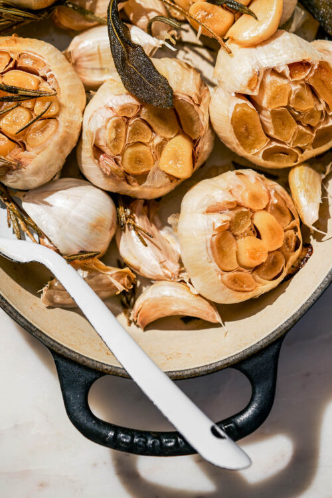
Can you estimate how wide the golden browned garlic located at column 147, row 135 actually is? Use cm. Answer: About 6.0 cm
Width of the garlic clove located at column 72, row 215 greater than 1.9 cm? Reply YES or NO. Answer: YES
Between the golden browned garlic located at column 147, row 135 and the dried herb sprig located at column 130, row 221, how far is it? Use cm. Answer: About 3.8 cm
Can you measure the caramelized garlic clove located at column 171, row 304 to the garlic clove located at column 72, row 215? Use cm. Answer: About 5.5 cm
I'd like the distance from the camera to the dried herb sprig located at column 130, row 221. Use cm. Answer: About 30.9 cm
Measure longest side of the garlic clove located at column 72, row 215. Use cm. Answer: About 4.3 cm
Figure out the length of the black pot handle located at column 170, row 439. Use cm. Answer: About 7.9 cm
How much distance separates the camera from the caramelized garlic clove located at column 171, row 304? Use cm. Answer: About 30.7 cm
